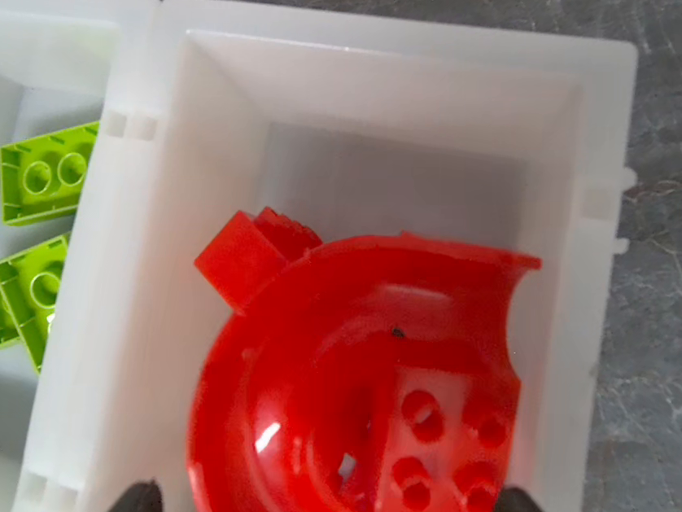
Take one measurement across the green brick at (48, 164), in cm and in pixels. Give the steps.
True size ≈ 3.2 cm
Endpoints: (41, 136), (62, 216)
Size in pixels = √((62 - 41)² + (216 - 136)²) = 83 px
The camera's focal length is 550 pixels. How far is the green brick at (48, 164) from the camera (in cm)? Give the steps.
Distance = focal length · true size / size in pixels = 550 · 3.2 / 83 = 21.2 cm
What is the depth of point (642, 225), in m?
0.190
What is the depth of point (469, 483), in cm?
13.8
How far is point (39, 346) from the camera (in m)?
0.204
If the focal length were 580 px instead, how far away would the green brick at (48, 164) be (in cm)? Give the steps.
Distance = focal length · true size / size in pixels = 580 · 3.2 / 83 = 22.4 cm
